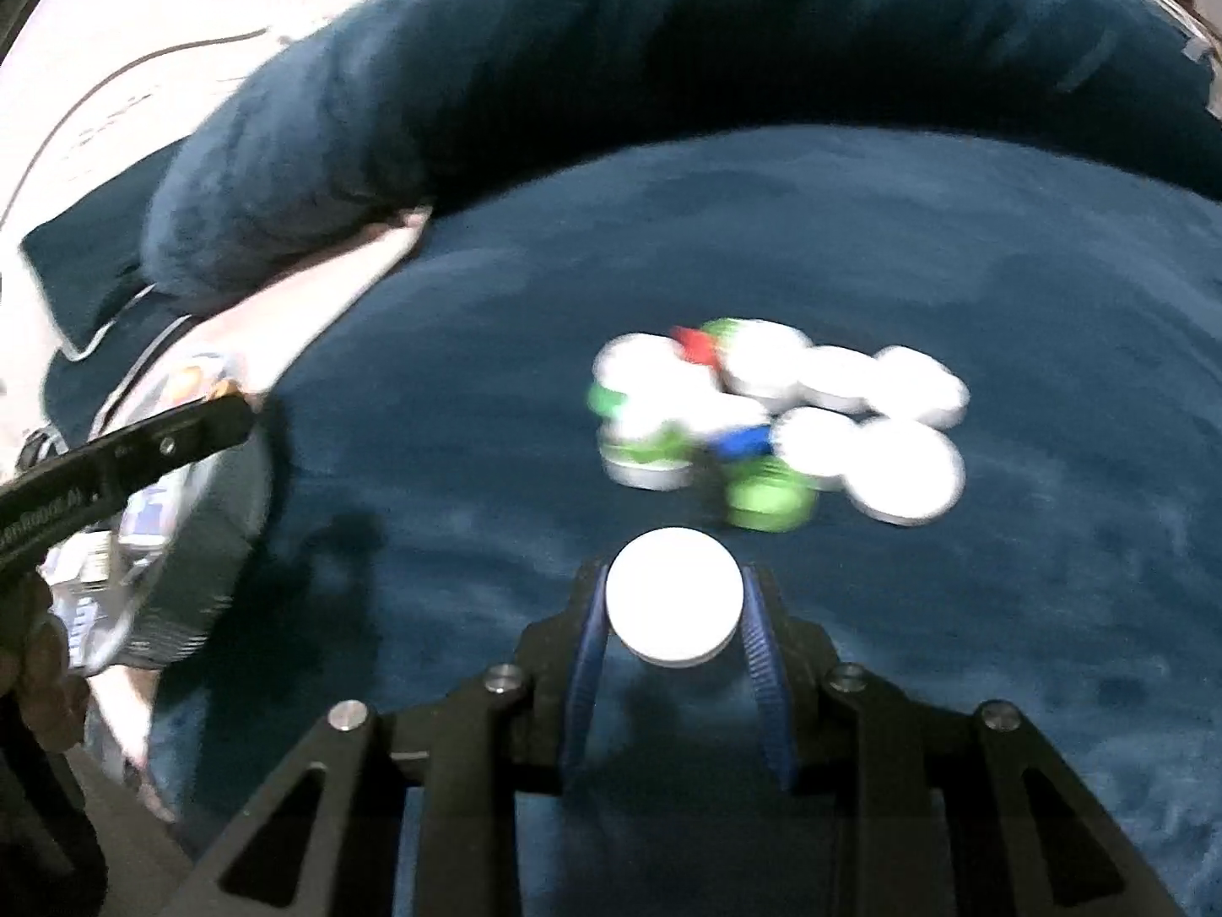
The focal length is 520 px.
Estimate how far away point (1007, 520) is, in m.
0.162
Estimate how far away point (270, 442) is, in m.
0.287
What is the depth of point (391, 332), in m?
0.340
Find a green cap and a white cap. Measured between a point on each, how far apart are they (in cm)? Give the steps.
Green cap: pixel (770, 496), depth ≈ 17.8 cm
White cap: pixel (673, 588), depth ≈ 11.4 cm
Offset across the image ≈ 3.8 cm
Depth offset = 17.8 - 11.4 = 6.4 cm
Total distance = √(offset across the image² + depth offset²) = √(3.8² + 6.4²) = 7.4 cm
